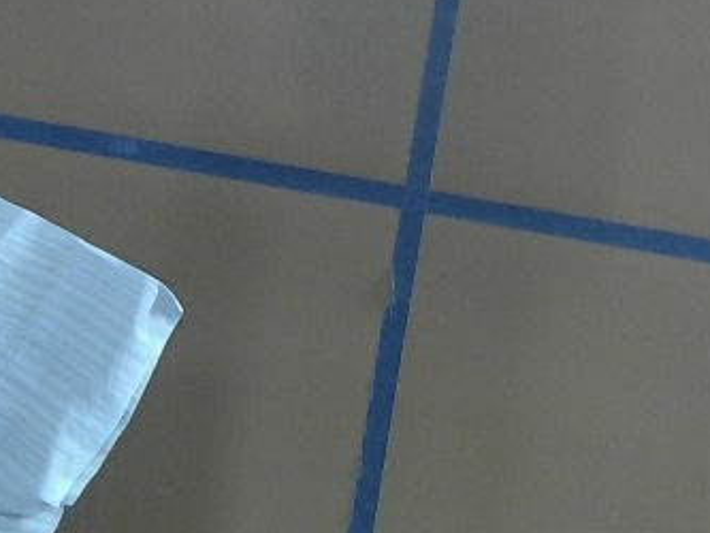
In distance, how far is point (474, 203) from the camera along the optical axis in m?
0.41

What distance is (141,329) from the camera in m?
0.39

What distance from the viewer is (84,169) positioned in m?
0.40

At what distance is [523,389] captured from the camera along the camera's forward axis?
1.305 feet

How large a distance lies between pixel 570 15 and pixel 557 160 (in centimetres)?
6.4

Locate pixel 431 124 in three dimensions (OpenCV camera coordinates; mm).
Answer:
(32, -59, 410)

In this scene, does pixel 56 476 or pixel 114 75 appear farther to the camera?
pixel 114 75

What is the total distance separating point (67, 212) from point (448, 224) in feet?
0.51

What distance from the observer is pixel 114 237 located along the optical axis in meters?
0.40

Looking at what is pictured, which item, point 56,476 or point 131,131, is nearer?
point 56,476

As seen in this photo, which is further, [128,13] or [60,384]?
[128,13]

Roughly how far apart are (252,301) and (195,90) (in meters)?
0.09

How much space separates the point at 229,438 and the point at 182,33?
0.551ft

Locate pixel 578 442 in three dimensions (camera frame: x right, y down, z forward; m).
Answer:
(0.089, 0.070, 0.396)

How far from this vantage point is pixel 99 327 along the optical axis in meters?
0.39

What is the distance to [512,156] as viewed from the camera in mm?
410

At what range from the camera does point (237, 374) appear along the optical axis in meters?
0.39

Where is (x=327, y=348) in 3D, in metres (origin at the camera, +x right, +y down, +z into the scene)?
(-0.011, 0.033, 0.395)

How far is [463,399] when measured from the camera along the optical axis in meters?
0.40

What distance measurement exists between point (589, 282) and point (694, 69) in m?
0.10

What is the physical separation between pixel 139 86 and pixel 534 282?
0.594ft
